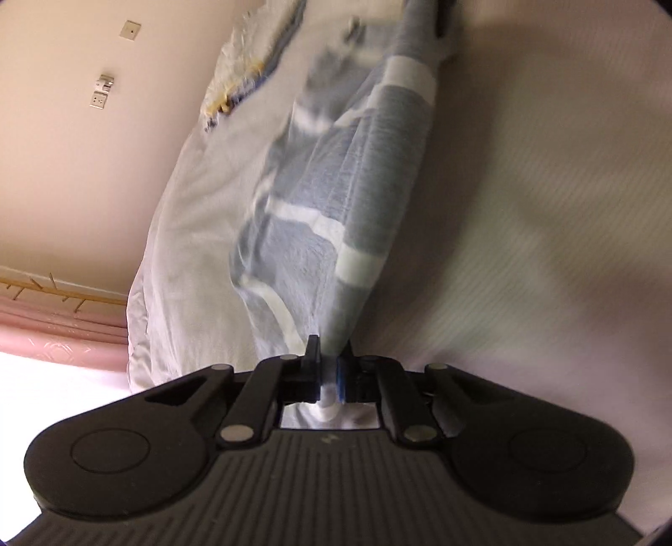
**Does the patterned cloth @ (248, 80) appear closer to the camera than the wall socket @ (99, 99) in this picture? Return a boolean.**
True

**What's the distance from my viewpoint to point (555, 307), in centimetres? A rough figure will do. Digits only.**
8

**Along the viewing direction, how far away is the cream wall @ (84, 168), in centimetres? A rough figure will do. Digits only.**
133

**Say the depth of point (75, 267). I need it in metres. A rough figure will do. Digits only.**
1.66

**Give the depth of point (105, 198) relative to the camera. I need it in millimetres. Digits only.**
1511

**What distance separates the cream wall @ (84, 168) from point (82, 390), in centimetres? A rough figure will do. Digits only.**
124

